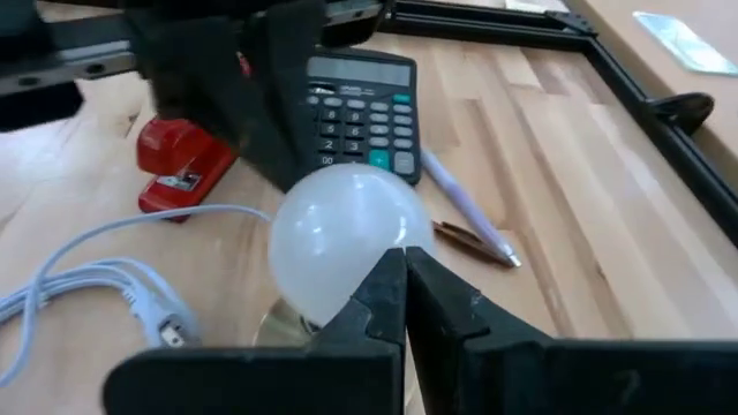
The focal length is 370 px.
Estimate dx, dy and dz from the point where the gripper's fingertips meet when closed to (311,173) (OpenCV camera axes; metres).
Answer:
(-0.034, -0.032, 0.044)

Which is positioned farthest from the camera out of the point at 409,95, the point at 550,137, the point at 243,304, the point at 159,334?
the point at 550,137

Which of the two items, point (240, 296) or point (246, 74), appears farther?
point (240, 296)

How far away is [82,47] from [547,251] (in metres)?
0.309

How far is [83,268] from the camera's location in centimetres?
24.1

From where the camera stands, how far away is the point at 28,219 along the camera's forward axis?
266 millimetres

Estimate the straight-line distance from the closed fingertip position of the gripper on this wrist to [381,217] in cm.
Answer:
2.5

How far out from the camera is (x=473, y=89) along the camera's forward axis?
0.441 m

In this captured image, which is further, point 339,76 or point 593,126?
point 593,126

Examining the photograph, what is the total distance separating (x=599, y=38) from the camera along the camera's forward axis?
53.2 centimetres

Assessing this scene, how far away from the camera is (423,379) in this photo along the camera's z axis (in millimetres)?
85

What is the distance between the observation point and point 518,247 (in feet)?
0.981

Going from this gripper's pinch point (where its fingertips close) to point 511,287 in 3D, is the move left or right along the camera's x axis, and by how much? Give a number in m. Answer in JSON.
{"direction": "right", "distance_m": 0.094}

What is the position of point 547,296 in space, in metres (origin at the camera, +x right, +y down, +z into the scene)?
(0.130, 0.065, 0.273)

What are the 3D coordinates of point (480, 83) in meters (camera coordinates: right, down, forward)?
(0.135, -0.150, 0.453)

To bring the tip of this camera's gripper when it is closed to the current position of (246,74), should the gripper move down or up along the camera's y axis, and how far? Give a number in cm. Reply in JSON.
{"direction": "up", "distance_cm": 6.9}

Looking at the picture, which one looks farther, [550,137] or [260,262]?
[550,137]

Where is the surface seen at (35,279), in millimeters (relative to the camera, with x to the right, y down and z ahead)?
(-207, 45, 231)

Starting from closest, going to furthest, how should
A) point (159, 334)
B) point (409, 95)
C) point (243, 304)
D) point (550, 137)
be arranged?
point (159, 334) → point (243, 304) → point (409, 95) → point (550, 137)

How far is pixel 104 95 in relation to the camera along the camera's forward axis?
36.1cm

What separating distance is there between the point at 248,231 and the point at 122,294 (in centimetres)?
8.8

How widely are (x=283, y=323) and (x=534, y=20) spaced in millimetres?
555

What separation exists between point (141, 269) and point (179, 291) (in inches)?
1.26

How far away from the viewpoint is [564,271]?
0.949ft

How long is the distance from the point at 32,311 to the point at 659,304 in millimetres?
421

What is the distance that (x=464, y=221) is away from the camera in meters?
0.307

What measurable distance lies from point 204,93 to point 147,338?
154 millimetres
